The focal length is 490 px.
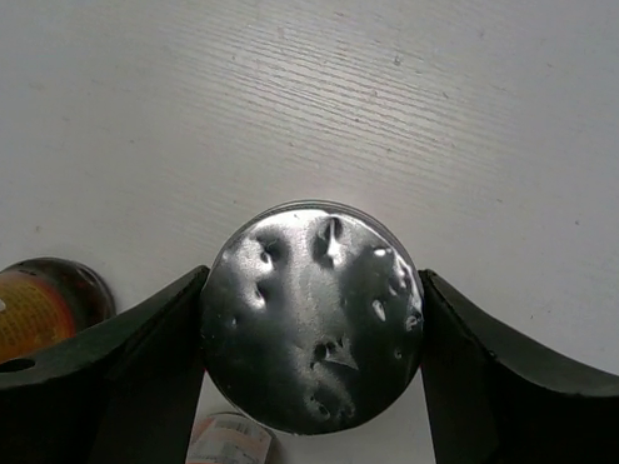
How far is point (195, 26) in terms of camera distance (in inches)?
10.44

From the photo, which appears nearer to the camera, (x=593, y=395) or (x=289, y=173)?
(x=593, y=395)

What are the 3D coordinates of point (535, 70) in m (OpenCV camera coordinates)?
(0.122, -0.087, 0.256)

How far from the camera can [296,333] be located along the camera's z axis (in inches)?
4.63

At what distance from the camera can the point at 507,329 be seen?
0.313 feet

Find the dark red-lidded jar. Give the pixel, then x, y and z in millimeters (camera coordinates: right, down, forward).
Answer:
(11, 313), at (-120, 33, 203)

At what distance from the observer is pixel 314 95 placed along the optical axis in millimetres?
264

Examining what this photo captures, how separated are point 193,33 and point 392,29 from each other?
0.107 meters

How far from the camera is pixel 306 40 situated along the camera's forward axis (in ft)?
0.861

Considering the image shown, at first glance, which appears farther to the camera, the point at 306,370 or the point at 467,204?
the point at 467,204

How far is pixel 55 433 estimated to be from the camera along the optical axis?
0.216 feet

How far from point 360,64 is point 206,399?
20.4cm

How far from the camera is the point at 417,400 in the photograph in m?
0.273

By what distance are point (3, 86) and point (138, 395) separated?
0.252m

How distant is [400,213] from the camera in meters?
0.266

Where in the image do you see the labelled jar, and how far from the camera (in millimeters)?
[228,460], 230 millimeters

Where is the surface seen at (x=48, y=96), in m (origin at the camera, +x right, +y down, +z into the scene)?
(-0.143, -0.074, 0.273)

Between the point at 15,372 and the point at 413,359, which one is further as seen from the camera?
the point at 413,359

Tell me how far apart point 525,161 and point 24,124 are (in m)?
0.275
